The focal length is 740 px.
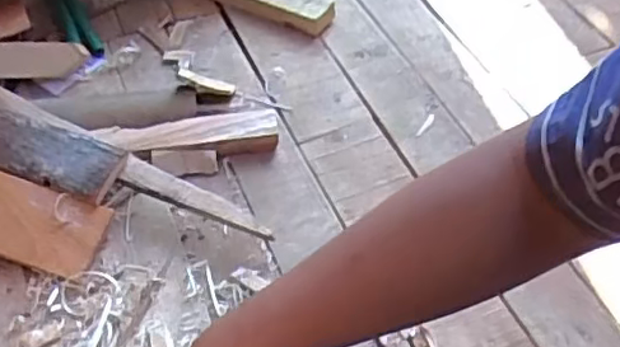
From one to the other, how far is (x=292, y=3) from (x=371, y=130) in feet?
0.917

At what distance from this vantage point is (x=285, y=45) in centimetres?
108.4

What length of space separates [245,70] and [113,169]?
11.16 inches

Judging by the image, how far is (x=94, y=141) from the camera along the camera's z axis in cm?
89.1

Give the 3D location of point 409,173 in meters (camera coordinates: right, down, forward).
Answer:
(0.120, 0.001, 0.911)

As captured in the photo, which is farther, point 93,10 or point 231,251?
point 93,10

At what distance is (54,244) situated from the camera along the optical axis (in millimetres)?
824

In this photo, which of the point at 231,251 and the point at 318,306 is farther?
the point at 231,251

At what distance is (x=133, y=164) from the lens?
2.872ft

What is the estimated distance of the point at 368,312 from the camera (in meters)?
0.406

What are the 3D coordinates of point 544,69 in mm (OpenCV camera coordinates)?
(316, -139, 1029)

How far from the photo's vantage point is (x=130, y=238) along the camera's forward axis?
850 millimetres

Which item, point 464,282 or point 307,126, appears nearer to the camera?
point 464,282

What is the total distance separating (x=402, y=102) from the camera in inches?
39.10

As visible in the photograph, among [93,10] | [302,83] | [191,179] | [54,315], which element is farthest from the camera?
[93,10]

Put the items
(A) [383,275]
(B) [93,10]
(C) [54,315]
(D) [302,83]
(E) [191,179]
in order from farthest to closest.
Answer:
(B) [93,10]
(D) [302,83]
(E) [191,179]
(C) [54,315]
(A) [383,275]

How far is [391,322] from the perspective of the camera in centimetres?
42.0

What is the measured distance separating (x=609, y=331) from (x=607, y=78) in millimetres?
470

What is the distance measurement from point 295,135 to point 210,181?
0.431 feet

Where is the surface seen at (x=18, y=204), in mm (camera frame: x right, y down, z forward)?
(-340, 36, 857)

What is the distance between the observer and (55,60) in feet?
3.491

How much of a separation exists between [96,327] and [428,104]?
510 mm

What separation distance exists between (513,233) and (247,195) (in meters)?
0.536
